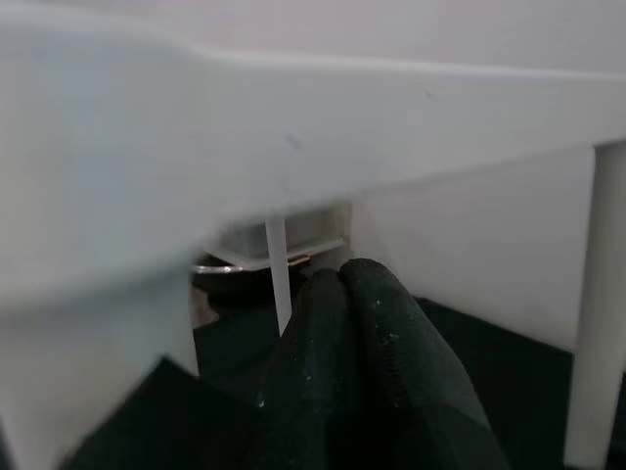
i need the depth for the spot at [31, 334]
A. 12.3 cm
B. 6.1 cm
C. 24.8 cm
B

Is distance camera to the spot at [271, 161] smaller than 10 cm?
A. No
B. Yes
B

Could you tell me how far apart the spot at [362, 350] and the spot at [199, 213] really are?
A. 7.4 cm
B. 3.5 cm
B

